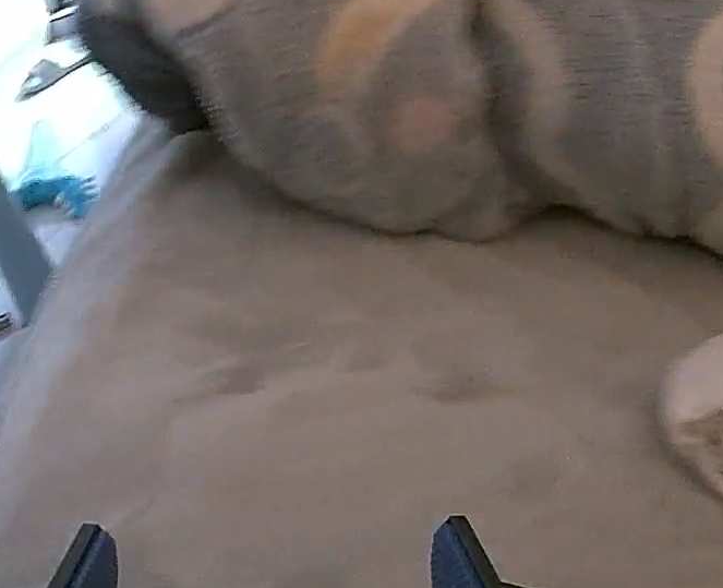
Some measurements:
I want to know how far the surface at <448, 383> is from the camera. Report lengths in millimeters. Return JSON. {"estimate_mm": 232}
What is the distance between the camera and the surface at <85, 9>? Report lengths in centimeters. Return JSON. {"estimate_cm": 25.9}
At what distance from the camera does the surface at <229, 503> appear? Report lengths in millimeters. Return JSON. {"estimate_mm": 193}
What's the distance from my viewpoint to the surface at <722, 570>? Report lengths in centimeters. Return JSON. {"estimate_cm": 17.1}
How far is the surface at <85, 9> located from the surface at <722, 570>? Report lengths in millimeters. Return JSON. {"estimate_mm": 323}
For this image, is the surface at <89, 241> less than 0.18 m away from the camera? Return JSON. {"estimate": false}
